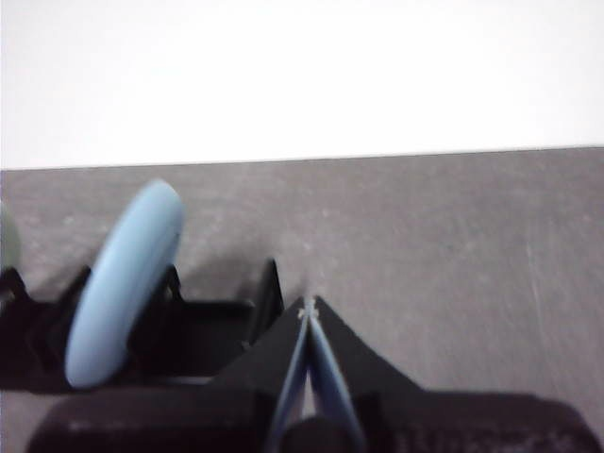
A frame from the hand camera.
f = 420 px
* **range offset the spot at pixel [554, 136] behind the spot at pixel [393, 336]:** 30.5 cm
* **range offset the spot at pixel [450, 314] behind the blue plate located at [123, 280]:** 13.9 cm
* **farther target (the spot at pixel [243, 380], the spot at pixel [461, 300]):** the spot at pixel [461, 300]
